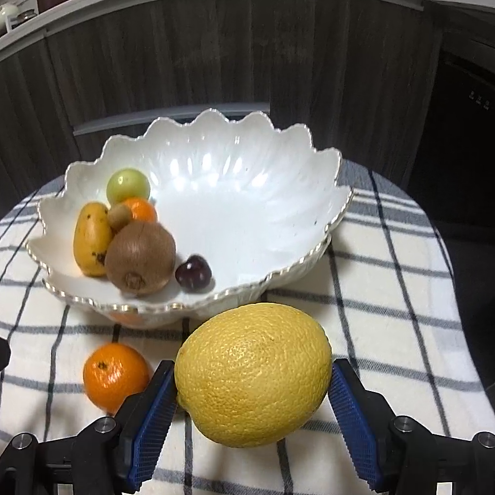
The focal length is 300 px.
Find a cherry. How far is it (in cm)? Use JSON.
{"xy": [193, 272], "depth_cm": 22.7}
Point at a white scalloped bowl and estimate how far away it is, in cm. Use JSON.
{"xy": [249, 182], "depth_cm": 32.2}
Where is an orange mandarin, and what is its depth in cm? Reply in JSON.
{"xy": [115, 377], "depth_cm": 16.8}
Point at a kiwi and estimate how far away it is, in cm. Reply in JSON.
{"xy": [140, 257], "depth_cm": 20.7}
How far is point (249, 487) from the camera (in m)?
0.154
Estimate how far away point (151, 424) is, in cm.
8.1
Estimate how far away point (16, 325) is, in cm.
22.8
